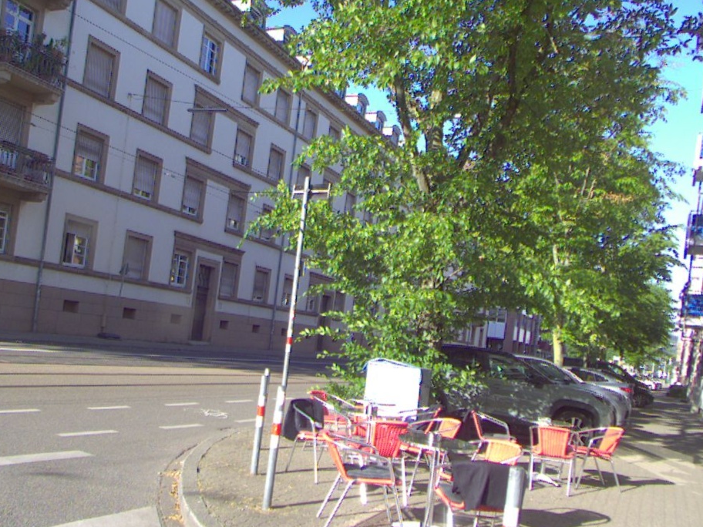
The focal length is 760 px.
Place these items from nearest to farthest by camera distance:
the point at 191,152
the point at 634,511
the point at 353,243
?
1. the point at 634,511
2. the point at 353,243
3. the point at 191,152

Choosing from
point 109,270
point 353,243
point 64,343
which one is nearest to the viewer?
point 353,243

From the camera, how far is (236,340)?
127ft

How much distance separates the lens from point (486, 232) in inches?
425

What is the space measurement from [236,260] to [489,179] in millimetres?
28199

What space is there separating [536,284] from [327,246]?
2.73 metres

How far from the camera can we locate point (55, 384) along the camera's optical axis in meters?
12.8

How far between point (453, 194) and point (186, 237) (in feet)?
84.4

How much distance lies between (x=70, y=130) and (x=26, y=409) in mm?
18969

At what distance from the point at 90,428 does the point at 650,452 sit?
1056 cm

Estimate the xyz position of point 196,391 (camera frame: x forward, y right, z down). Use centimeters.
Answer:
(1535, -322, 253)

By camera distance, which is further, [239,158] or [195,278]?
[239,158]

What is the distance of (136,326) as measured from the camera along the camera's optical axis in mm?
30918

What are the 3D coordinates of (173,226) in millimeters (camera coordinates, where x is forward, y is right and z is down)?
(32868, -7860, -1585)

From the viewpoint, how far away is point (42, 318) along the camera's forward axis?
25.9 meters

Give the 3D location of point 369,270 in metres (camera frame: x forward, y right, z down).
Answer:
(11.12, 0.23, 0.09)

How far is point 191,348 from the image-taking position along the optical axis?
32.8 meters

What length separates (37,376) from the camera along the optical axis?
13.6m

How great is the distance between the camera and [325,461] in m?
8.58

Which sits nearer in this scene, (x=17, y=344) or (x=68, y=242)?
(x=17, y=344)

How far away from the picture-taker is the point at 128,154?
2976 cm

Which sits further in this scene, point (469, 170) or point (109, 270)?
point (109, 270)

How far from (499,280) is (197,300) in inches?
1089
